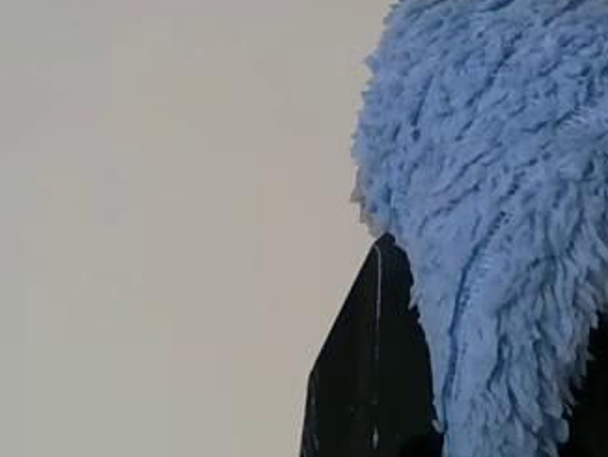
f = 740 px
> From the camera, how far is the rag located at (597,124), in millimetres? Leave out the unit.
78
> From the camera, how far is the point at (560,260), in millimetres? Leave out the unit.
76
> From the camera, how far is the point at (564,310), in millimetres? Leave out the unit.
75
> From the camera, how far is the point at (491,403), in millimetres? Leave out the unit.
75
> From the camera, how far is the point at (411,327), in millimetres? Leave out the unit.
89
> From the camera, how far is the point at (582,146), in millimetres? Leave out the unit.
78
